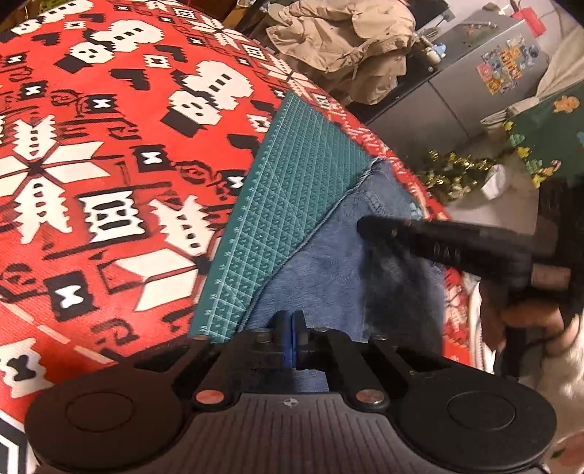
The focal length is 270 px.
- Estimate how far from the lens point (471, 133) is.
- approx. 1223 millimeters
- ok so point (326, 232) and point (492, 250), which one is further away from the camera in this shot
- point (326, 232)
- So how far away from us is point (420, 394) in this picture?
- approx. 56 millimeters
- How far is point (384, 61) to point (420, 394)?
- approx. 1016 millimeters
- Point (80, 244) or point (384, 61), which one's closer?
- point (80, 244)
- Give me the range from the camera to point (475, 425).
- approx. 40 millimeters
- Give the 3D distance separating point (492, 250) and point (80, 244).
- approx. 225 millimeters
